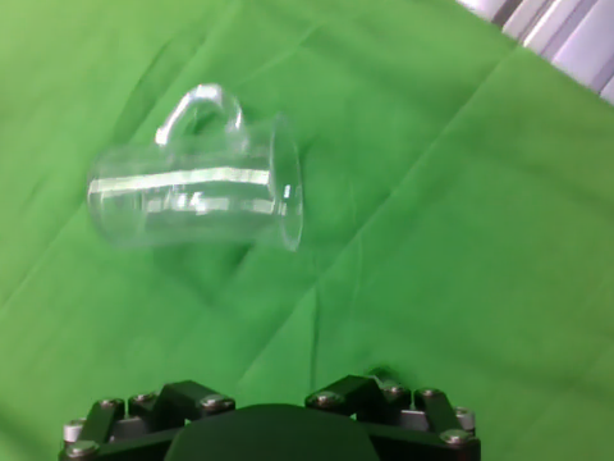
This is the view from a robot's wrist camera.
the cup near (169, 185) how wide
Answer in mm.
Roughly 152 mm
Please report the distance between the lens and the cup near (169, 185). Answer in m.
Roughly 0.407 m
